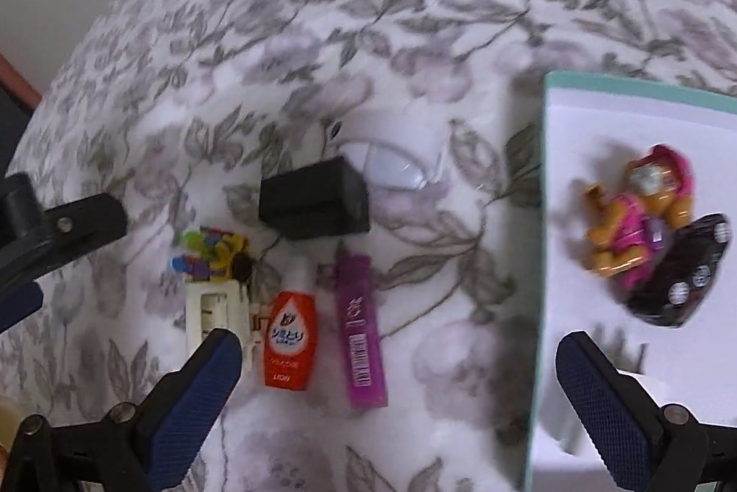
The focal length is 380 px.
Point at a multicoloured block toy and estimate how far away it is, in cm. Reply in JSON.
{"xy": [210, 258], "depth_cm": 19.3}
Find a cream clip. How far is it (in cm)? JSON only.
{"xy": [216, 311], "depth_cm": 18.8}
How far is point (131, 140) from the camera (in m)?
0.290
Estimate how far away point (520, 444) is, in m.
0.156
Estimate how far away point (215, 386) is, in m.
0.087
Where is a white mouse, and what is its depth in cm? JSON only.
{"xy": [389, 162], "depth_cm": 21.5}
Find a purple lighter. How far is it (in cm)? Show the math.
Location: (360, 345)
Edges: (339, 332), (377, 327)
Apparent size = sqrt((377 - 339)^2 + (332 - 327)^2) = 38 px
True size ≈ 1.9 cm
Depth = focal length * true size / apparent size = 380 * 1.9 / 38 = 19.0 cm
